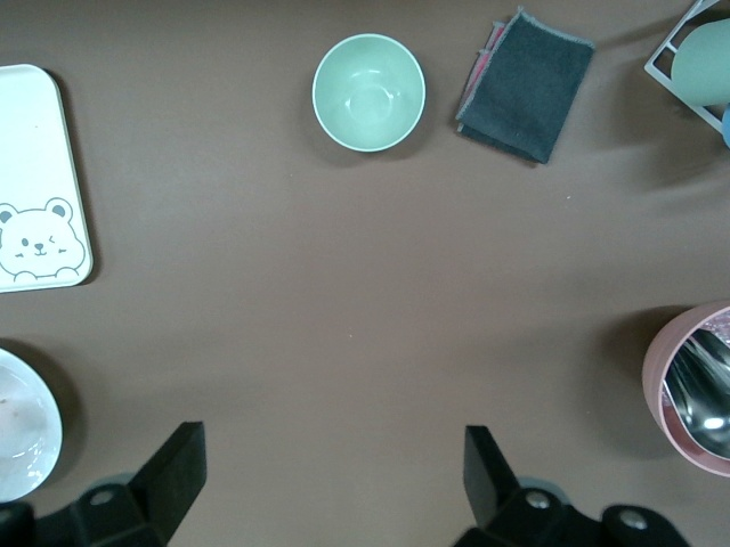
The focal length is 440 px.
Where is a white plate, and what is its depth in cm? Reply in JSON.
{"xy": [31, 432], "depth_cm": 58.2}
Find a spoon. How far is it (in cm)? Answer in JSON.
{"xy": [698, 376], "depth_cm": 50.6}
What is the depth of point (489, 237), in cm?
54.1
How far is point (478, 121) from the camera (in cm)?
50.4
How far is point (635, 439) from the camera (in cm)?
57.1
